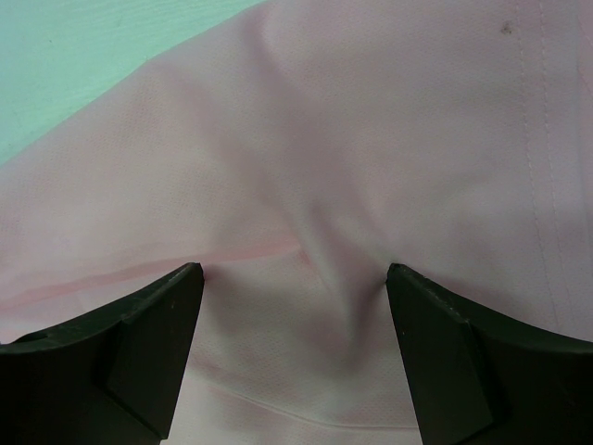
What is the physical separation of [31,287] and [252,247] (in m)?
0.114

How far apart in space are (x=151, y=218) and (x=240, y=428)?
0.336ft

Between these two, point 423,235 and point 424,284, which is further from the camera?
point 423,235

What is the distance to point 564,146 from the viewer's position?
137mm

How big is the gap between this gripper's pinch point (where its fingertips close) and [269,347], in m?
0.036

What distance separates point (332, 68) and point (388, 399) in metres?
0.139

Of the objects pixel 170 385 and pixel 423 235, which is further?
pixel 423 235

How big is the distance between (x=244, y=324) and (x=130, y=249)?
6.3 cm

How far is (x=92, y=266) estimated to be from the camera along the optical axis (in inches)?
6.68

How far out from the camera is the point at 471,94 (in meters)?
0.141

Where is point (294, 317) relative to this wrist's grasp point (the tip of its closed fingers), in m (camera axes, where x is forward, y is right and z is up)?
(0.007, 0.000, -0.020)

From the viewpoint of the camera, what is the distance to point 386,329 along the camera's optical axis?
15.1 centimetres

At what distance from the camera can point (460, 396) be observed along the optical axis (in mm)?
82

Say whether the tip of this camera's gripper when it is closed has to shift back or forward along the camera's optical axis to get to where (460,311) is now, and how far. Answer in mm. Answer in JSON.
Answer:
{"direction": "back", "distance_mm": 59}

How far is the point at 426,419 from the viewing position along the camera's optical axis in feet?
0.342

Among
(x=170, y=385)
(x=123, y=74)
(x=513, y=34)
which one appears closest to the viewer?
(x=170, y=385)

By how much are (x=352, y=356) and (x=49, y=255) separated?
0.488 feet

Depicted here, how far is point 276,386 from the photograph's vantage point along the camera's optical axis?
15.8cm

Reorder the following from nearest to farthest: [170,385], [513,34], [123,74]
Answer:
[170,385]
[513,34]
[123,74]

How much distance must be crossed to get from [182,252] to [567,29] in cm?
17.6

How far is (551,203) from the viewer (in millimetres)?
139

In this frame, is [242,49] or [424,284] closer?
[424,284]

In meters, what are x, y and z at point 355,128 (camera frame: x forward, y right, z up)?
(0.149, 0.025, 0.038)

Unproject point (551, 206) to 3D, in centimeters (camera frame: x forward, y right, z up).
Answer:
(13.9, 10.0, 0.6)

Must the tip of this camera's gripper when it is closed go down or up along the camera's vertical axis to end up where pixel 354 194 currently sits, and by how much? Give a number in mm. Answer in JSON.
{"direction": "up", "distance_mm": 32}

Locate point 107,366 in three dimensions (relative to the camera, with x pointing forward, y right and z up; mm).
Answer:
(77, -40, -31)

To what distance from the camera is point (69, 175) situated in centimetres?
17.1
